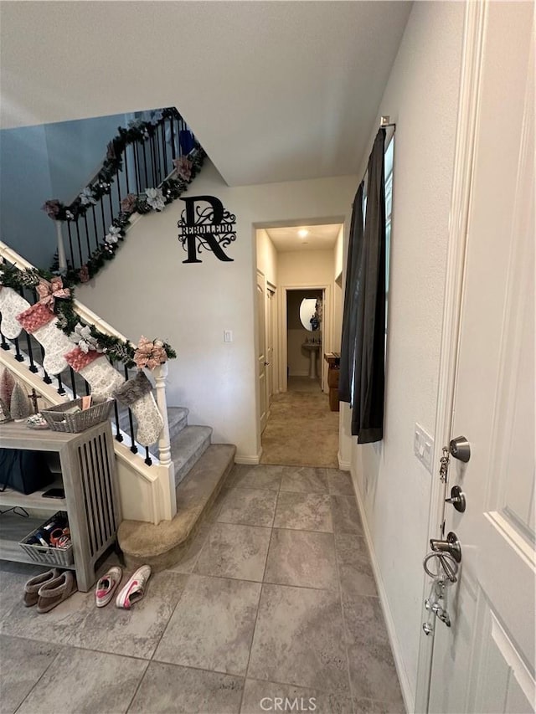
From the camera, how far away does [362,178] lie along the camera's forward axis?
2.03 meters

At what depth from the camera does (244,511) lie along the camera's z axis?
85.0 inches

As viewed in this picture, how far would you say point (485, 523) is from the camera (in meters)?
0.59

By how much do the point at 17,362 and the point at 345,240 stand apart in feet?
8.94

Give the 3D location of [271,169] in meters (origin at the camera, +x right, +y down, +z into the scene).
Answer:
(0.03, -1.54, 2.26)

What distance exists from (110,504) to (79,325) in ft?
3.75

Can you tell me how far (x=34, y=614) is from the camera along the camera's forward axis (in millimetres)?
1413

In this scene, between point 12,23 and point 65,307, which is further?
point 65,307

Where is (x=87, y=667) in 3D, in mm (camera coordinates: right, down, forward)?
(-778, 1339, 1185)

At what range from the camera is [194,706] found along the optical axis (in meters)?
1.06

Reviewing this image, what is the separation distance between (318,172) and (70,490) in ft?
9.28

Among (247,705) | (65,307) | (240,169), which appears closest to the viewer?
(247,705)

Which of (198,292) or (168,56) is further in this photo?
(198,292)

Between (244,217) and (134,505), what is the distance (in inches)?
99.1

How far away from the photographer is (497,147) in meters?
0.57

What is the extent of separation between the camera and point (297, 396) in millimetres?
5285

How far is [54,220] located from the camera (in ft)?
9.77

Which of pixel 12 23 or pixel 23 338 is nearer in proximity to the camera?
pixel 12 23

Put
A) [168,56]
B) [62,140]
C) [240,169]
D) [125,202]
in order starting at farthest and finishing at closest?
[62,140] → [125,202] → [240,169] → [168,56]

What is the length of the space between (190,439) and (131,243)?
79.8 inches

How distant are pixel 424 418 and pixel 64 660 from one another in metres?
1.84

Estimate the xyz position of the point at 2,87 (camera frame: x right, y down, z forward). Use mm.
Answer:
(-1455, -1475, 1504)

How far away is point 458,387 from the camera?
0.74m
